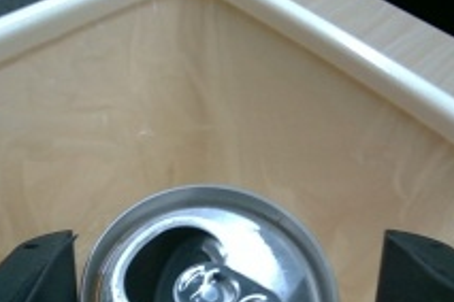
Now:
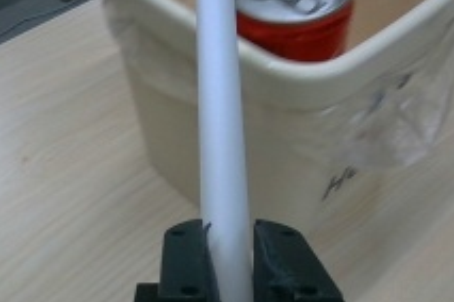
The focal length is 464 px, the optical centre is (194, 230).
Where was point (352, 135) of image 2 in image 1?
out of view
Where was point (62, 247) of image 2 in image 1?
out of view
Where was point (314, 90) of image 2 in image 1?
out of view
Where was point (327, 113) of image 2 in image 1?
out of view
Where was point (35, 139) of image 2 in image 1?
out of view
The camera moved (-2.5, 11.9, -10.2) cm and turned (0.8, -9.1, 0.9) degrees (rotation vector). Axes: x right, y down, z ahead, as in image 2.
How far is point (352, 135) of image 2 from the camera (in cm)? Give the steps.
Match in image 1: out of view, so can't triangulate
Depth ≈ 22.0 cm
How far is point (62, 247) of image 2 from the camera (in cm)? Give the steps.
Match in image 1: out of view, so can't triangulate
Depth ≈ 31.4 cm
